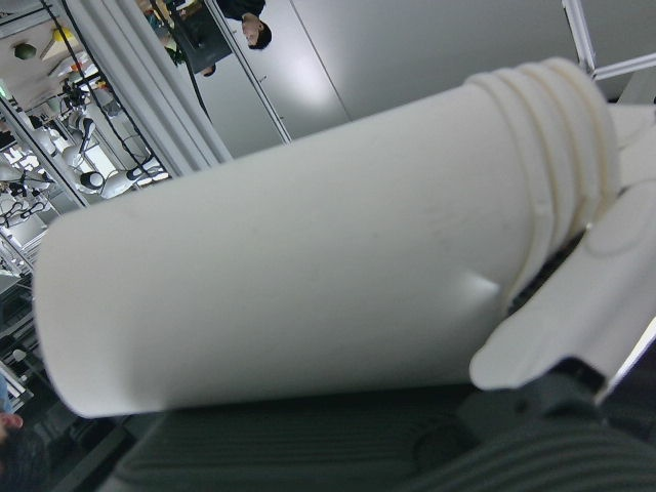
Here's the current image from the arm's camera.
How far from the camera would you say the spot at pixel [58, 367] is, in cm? The camera is 12.0 centimetres from the spot at pixel [58, 367].
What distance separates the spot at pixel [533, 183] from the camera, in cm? 10.2 centimetres from the camera.
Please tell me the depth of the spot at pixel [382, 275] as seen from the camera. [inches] It's about 4.1 inches away.
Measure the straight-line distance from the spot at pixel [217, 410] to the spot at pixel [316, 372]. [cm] About 2.7 centimetres, straight-line.
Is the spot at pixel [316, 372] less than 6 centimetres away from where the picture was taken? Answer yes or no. No
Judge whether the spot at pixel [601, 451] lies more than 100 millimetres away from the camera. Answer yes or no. No
